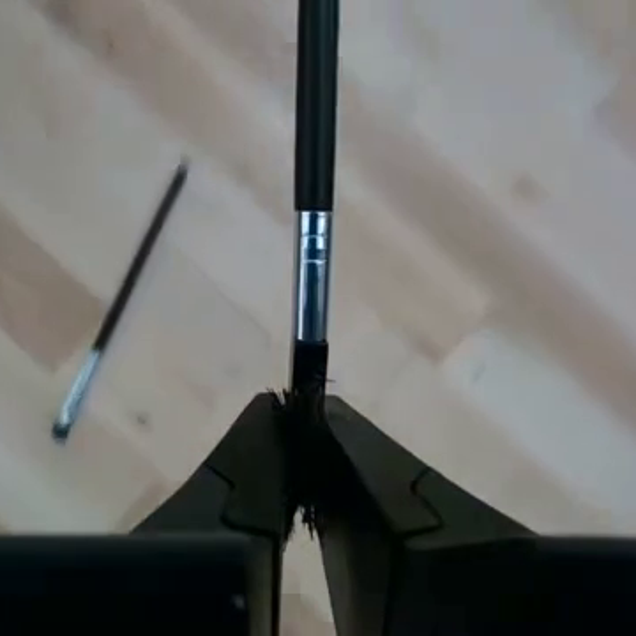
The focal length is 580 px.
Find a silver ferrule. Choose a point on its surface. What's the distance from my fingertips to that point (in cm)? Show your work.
Where the fingertips would meet: pixel (299, 417), depth ≈ 10.9 cm
Silver ferrule: pixel (311, 244), depth ≈ 9.5 cm
Forward = object depth - fingertip depth = 9.5 - 10.9 = -1.4 cm
Right of the fingertips ≈ 0.1 cm
Down from the fingertips ≈ -3.1 cm
Distance = √(forward² + right² + down²) = √((-1.4)² + 0.1² + (-3.1)²) = 3.4 cm
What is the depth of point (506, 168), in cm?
29.6
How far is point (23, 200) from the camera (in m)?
0.290
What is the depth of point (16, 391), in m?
0.295
